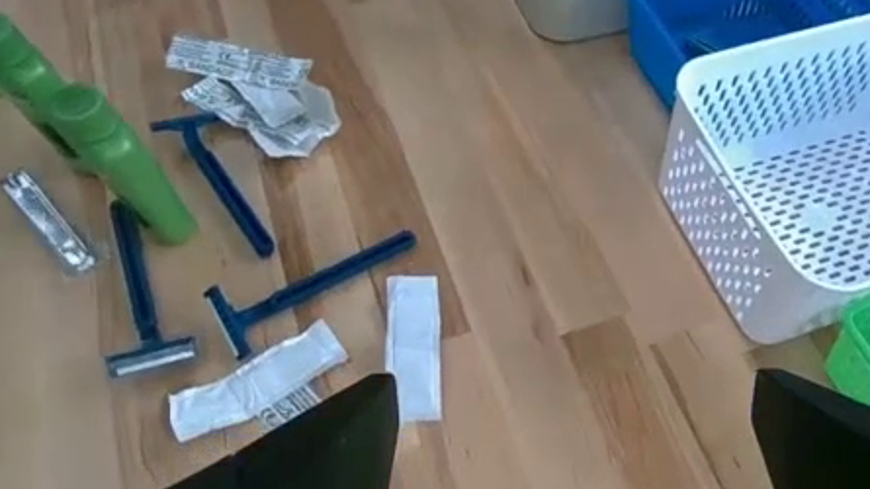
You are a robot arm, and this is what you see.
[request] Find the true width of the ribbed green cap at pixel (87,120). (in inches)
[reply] 1.1
